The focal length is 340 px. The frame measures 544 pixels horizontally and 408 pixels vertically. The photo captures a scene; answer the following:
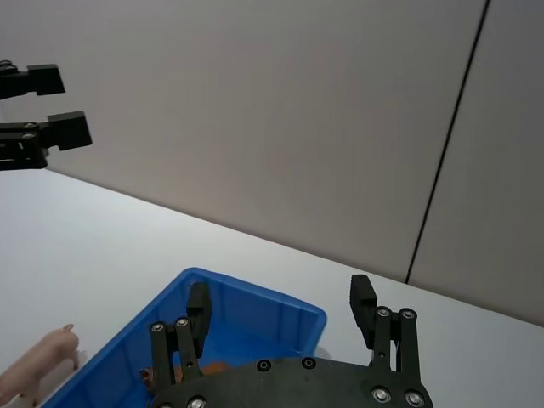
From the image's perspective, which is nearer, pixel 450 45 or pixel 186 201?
pixel 450 45

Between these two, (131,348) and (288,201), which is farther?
(288,201)

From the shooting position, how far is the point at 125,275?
495 millimetres

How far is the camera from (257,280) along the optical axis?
491 millimetres

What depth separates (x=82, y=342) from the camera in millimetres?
399

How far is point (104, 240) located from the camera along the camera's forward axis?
1.844 ft

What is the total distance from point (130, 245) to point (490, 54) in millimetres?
555

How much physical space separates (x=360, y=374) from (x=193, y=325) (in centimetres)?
7.5

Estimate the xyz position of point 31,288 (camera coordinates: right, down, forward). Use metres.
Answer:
(-0.338, 0.119, 0.469)

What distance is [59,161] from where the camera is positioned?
2.517 feet

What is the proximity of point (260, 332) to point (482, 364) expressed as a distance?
25.5 cm

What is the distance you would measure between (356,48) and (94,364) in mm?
432

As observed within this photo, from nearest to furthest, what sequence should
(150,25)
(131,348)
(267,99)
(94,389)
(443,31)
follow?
(94,389) → (131,348) → (443,31) → (267,99) → (150,25)

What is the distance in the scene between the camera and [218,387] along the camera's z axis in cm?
9.9

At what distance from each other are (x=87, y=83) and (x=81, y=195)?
0.222 m

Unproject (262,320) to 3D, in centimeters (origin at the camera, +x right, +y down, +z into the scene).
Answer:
(-1.0, 13.2, 38.2)

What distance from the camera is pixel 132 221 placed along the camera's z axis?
0.611 m

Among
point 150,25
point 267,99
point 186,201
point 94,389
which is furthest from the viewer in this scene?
point 186,201

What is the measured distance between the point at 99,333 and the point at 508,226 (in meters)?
0.517

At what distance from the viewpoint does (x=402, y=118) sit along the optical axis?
409mm

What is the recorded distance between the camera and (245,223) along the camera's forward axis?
1.936 ft

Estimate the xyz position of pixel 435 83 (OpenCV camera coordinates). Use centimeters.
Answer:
(18.8, -13.8, 37.9)

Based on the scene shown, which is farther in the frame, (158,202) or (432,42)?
(158,202)
